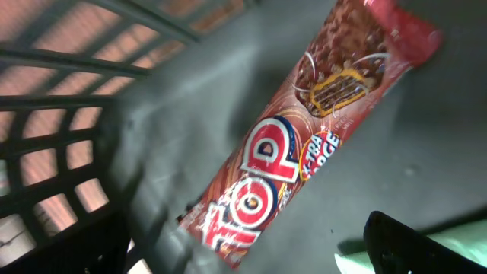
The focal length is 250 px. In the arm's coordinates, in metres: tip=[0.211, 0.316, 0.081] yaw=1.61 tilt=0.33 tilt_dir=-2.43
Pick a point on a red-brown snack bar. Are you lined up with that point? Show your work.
Red-brown snack bar: pixel (374, 42)
Spot straight below the gripper: (258, 185)
Error right in the image ≈ 0.051 m
Error up in the image ≈ 0.072 m
Image right, in the arm's axes = (cos(yaw), sin(yaw)) = (cos(1.61), sin(1.61)) = (-0.039, 0.999)
Image up, in the arm's axes = (-sin(yaw), cos(yaw)) = (-0.999, -0.039)
Move = error right × image right + error up × image up = 0.051 × (-0.039, 0.999) + 0.072 × (-0.999, -0.039) = (-0.074, 0.048) m
New position = tip + move = (0.211, 0.316) + (-0.074, 0.048) = (0.137, 0.364) m
Length of the move = √((-0.074)² + 0.048²) = 0.088 m
Lined up (within 0.02 m)? 0.088 ≥ 0.02, so no
